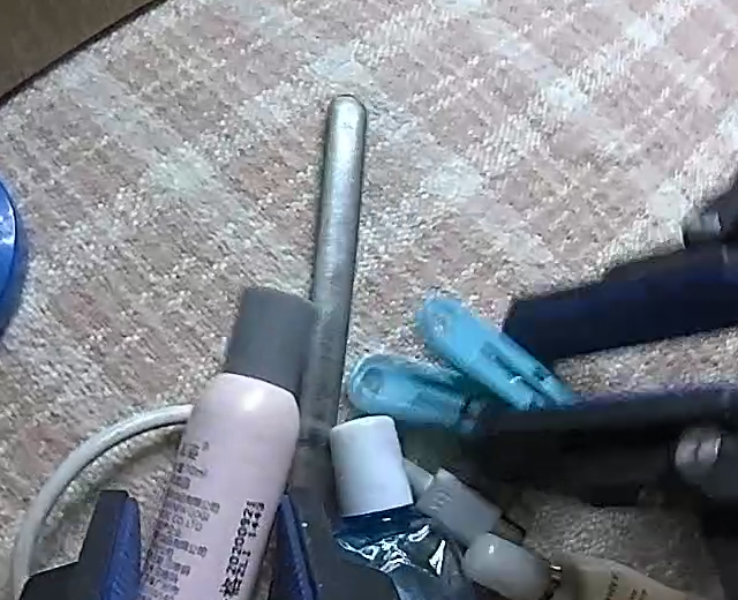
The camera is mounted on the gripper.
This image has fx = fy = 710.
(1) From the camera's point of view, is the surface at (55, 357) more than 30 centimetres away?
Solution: no
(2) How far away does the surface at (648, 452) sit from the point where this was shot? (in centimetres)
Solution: 10.7
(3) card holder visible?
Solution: no
